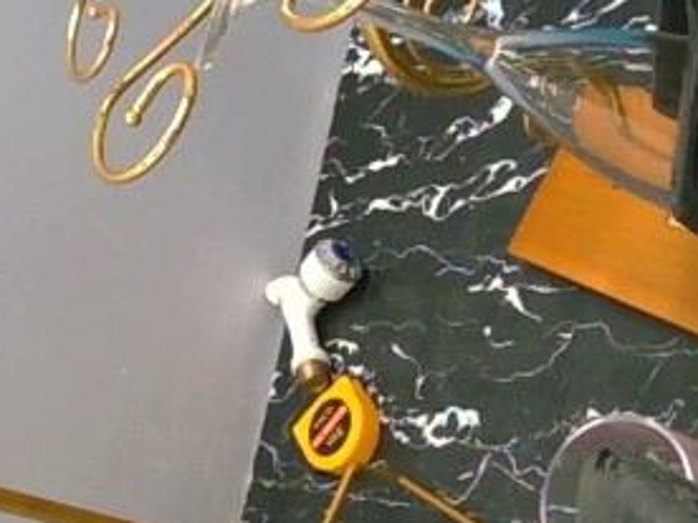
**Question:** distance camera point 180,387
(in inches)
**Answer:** The depth is 30.2 in.

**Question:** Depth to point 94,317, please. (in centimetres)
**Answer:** Roughly 72.9 cm from the viewpoint.

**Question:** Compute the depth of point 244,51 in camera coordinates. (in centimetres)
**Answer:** The depth is 83.7 cm.

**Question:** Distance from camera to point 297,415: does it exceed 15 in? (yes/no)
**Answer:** Yes

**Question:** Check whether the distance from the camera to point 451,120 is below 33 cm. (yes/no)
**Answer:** No

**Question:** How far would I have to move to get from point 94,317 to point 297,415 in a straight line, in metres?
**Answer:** I'd say 0.161 m.

